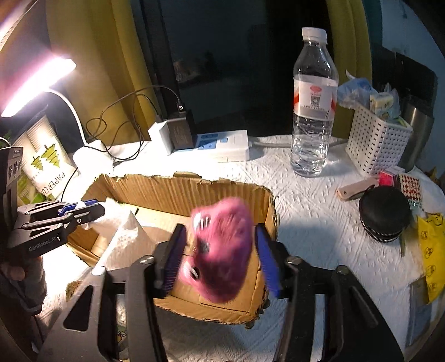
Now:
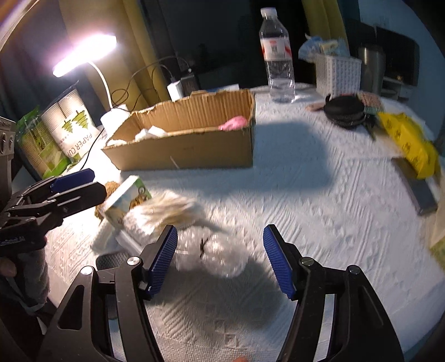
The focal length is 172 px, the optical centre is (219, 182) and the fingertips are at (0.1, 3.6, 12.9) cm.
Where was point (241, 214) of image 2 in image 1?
out of view
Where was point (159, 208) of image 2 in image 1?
out of view
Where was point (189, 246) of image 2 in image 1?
out of view
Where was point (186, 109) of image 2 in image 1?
[167, 190]
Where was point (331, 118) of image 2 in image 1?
[366, 223]
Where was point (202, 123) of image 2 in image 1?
[190, 211]
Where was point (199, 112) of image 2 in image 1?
[185, 198]
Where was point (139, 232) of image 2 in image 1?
out of view
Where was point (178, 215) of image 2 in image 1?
out of view
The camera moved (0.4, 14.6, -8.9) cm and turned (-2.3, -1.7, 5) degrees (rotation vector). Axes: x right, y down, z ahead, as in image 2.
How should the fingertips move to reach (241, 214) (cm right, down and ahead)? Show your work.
In image 1: out of view, so can't triangulate
Depth ≈ 18.3 cm
Right of the camera = (x - centre x) · depth / focal length = (241 - 219) · 18.3 / 172 = 2.3 cm
Down from the camera = (y - centre y) · depth / focal length = (214 - 182) · 18.3 / 172 = 3.4 cm
From the fingertips = (right, down, depth) - fingertips = (2.3, 3.4, 18.3) - (0.1, 3.6, 12.9) = (2.2, -0.2, 5.4) cm
Would the fingertips close on that exact spot? no
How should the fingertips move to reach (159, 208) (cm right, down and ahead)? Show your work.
In image 1: out of view, so can't triangulate
Depth ≈ 16.4 cm
Right of the camera ≈ -6.1 cm
Down from the camera ≈ 2.7 cm
From the fingertips = (right, down, depth) - fingertips = (-6.1, 2.7, 16.4) - (0.1, 3.6, 12.9) = (-6.2, -0.9, 3.5) cm
Would the fingertips close on that exact spot? no
